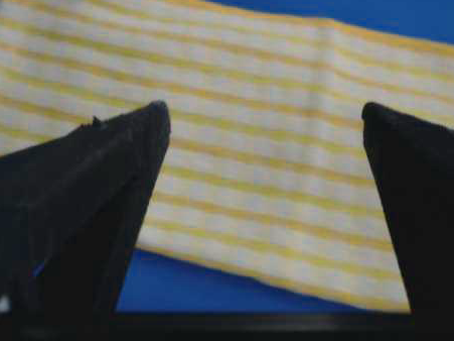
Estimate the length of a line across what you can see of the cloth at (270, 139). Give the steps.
Actual span ≈ 13.2 cm
Edge pixels: (241, 273), (297, 18)
Span in pixels = √((297 - 241)² + (273 - 18)²) = 261 px
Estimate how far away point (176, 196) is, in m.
0.29
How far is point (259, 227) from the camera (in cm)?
28.8
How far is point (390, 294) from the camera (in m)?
0.27
